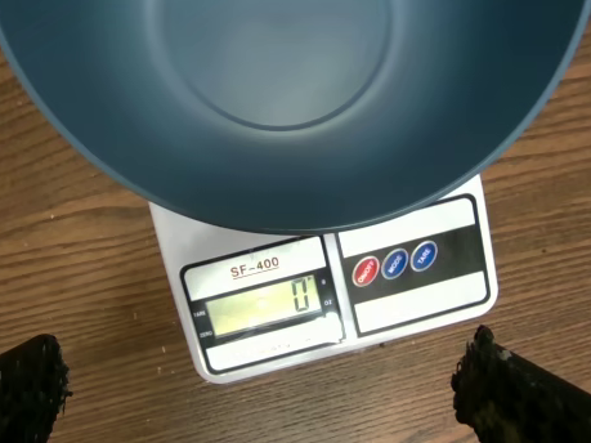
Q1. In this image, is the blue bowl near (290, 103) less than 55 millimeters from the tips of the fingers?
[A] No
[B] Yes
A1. [A] No

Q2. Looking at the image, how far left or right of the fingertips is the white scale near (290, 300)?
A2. right 10 millimeters

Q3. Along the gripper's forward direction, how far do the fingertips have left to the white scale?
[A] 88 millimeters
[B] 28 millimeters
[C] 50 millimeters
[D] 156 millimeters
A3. [A] 88 millimeters

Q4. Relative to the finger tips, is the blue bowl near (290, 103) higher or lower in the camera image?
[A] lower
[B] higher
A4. [B] higher

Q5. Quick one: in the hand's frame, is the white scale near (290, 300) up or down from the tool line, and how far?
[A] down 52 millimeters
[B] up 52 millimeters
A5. [A] down 52 millimeters

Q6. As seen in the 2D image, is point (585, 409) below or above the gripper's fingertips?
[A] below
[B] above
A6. [A] below

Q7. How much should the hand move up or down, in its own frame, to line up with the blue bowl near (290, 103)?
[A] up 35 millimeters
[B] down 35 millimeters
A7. [A] up 35 millimeters

